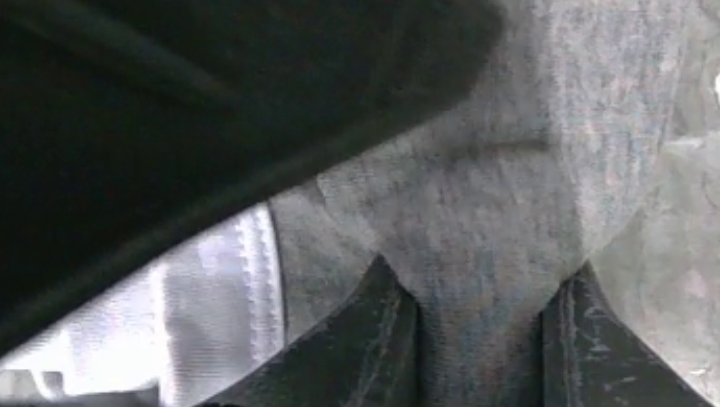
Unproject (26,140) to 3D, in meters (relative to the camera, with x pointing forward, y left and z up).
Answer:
(0.070, 0.023, 0.005)

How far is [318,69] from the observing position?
0.08 metres

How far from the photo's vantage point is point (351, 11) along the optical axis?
0.08 metres

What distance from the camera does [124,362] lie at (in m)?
0.17

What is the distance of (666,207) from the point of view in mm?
147

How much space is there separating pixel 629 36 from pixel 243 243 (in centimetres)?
7.0

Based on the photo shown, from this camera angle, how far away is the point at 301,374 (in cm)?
8.8

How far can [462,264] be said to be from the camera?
11.3cm

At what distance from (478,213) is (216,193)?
0.04 m

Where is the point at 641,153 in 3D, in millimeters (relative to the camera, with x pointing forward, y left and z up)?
(116, -38, 7)

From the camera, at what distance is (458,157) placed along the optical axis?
0.373 ft

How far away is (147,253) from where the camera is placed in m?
0.08

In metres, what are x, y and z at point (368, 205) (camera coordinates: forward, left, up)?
(0.116, -0.002, 0.000)

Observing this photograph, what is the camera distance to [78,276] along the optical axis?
76 millimetres

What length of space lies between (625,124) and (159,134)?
6.3 cm

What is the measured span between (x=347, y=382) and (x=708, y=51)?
8.7 cm
